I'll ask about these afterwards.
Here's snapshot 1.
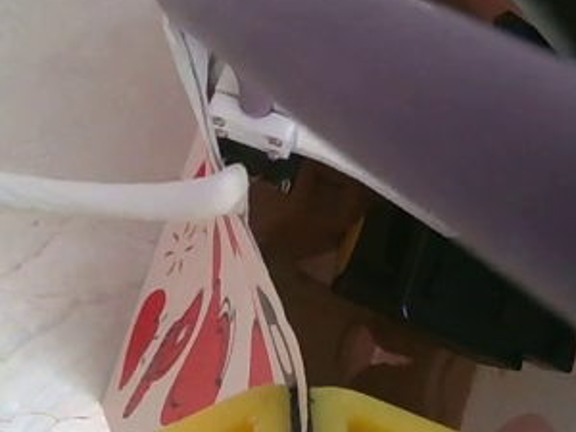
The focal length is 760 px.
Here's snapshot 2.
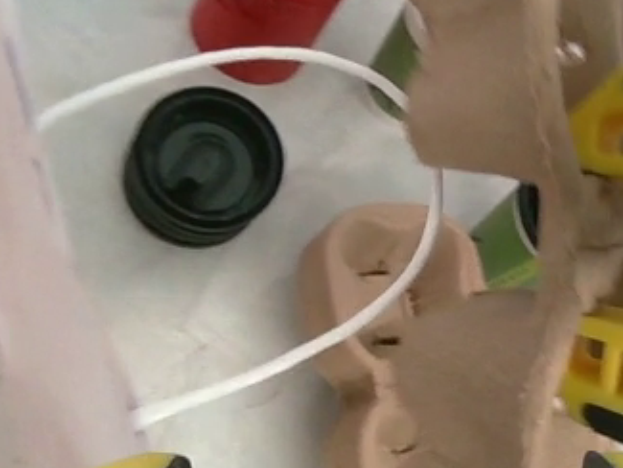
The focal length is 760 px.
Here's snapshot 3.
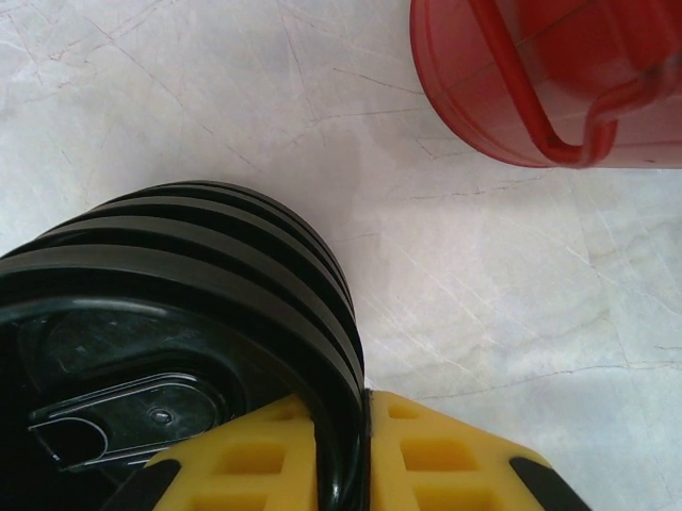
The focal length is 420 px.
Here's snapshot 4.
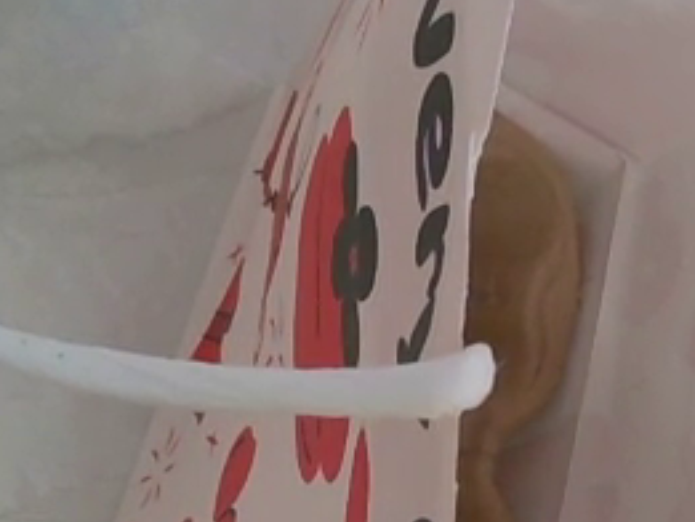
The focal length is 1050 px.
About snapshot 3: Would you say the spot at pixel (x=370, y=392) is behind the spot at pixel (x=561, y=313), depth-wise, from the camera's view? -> no
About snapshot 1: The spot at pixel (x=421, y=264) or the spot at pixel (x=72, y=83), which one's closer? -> the spot at pixel (x=421, y=264)
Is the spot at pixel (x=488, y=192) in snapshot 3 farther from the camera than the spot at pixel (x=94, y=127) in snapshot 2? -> no
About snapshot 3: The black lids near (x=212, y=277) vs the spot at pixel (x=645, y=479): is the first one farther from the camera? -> no
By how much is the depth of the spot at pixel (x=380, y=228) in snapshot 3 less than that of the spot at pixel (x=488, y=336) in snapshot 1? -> 2.5 in
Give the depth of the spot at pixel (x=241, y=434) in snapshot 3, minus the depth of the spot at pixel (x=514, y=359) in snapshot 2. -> -3.1 in
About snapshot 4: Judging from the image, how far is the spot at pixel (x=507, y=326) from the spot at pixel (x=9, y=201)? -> 6.3 in
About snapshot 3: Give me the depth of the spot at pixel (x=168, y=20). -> 5.0 in
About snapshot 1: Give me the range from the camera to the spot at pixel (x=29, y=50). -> 11.8 in
